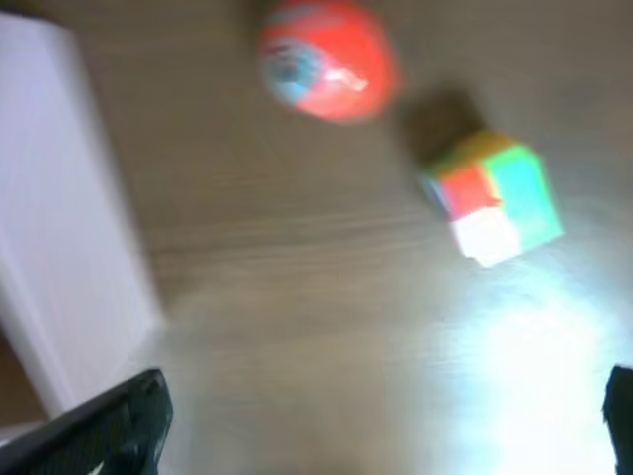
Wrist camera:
Prompt: how much the gripper must go left-right, up-down and front-back for touching the red ball? Round it.
Response: 2 centimeters left / 6 centimeters up / 14 centimeters forward.

